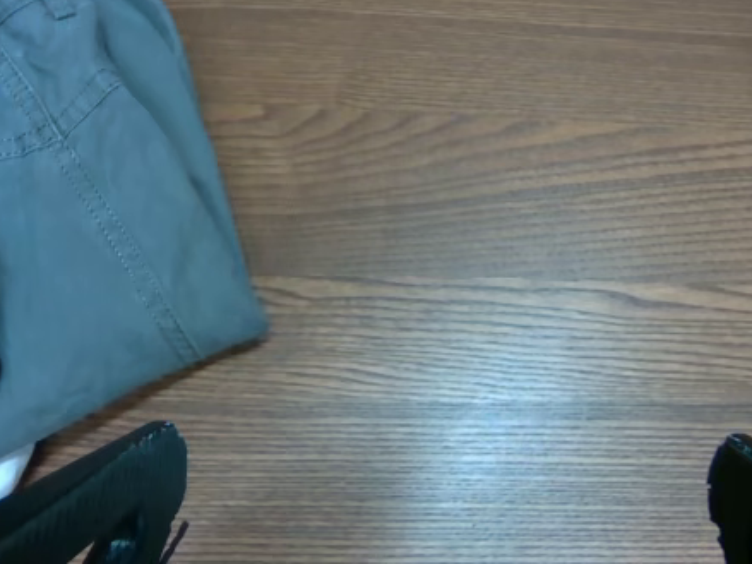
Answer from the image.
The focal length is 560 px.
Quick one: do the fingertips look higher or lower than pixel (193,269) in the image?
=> In the image, the fingertips appear lower than pixel (193,269).
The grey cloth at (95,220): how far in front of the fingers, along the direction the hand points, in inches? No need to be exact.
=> Approximately 6 inches.
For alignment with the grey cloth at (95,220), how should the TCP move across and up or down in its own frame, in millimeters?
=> You'd move 164 millimeters to the left and 24 millimeters down.
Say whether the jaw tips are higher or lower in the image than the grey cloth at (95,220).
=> In the image, the jaw tips appear lower than the grey cloth at (95,220).
